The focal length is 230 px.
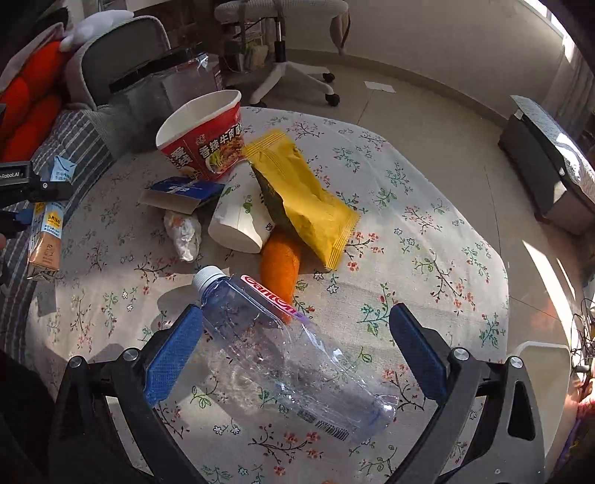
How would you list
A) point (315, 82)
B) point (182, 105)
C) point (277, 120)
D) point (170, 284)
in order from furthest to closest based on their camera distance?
point (315, 82) > point (277, 120) > point (182, 105) > point (170, 284)

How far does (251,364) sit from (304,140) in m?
0.286

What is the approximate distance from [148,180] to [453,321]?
421 millimetres

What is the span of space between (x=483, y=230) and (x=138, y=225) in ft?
2.731

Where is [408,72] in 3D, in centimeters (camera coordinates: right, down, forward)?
(72.0, -111.2, 104.8)

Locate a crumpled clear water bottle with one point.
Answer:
(282,350)

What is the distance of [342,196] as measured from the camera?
0.252 m

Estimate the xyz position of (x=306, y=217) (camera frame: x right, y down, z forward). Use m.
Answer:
(0.007, -0.020, 0.181)

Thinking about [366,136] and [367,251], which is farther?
[366,136]

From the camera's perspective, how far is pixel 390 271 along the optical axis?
0.205m

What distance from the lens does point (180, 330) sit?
3.25 inches

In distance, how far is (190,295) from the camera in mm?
199

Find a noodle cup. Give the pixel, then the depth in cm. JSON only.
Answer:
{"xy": [204, 138], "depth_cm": 20.9}

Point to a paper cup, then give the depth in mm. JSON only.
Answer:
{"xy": [237, 223], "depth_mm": 177}

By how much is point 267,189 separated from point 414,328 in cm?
14.0

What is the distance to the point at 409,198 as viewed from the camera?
273mm

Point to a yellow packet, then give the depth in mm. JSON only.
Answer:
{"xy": [301, 194], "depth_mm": 193}

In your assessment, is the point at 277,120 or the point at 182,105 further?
the point at 277,120

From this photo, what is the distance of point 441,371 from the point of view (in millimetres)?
58

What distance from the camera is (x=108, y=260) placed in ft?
0.707

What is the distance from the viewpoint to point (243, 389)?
6.20 inches
